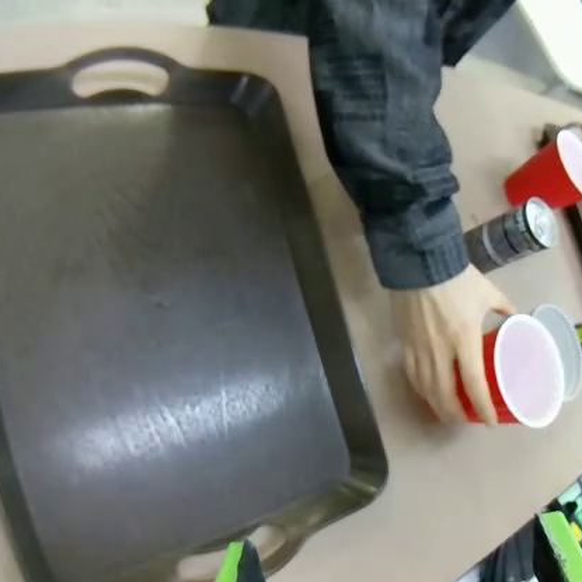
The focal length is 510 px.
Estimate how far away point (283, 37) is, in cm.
49.0
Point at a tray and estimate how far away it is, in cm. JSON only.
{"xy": [146, 300], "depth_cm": 34.9}
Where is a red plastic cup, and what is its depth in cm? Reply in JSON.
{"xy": [561, 174], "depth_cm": 58.4}
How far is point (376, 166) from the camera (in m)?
0.350
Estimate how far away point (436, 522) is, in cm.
51.8
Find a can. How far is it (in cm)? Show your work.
Position in the image: (520, 232)
Edge pixels: (501, 215), (522, 256)
Span in pixels = √((522 - 501)² + (256 - 215)²) = 46 px
Physical span ≈ 4.8 cm
Distance = focal length · physical span / span in pixels = 510 · 4.8 / 46 = 53.2 cm
